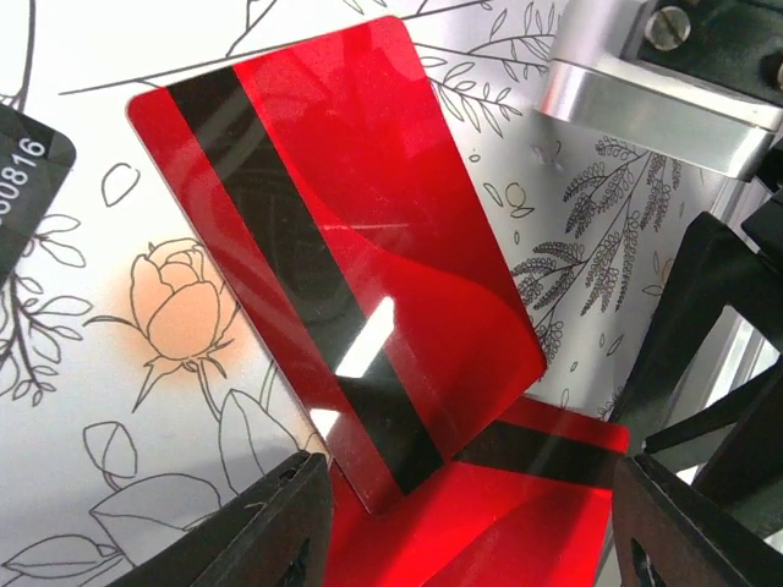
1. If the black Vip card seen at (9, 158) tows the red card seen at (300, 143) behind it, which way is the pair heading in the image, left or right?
left
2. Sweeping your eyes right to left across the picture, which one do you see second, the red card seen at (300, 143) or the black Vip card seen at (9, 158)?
the black Vip card
